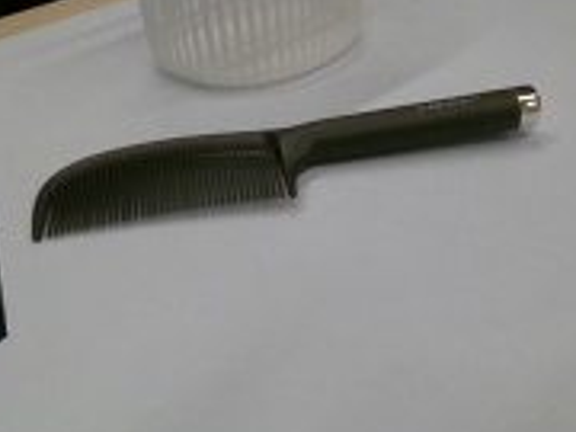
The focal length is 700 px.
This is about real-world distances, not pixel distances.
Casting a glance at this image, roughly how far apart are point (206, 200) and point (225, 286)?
0.047 m

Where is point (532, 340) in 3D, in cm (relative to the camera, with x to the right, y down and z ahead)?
(7.3, 3.7, 20.9)

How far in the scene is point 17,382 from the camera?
0.672ft

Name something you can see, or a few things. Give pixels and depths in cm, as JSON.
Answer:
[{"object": "comb", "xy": [267, 158], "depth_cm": 28.9}]

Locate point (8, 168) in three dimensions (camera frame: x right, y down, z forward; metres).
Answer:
(-0.124, -0.021, 0.305)

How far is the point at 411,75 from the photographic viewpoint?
36.3 cm

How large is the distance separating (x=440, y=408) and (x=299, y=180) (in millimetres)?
122

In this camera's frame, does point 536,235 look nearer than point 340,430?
No

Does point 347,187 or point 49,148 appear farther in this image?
point 49,148

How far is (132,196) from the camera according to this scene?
27.6 centimetres

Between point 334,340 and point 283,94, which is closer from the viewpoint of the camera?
point 334,340

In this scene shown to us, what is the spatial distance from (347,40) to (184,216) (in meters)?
0.163

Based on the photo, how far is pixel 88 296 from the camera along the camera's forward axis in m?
0.235

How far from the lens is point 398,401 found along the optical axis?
0.194 meters

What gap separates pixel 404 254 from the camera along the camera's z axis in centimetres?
24.5

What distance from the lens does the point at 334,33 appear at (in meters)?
0.367

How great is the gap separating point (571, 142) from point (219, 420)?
0.657 ft

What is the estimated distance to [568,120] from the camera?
317 mm
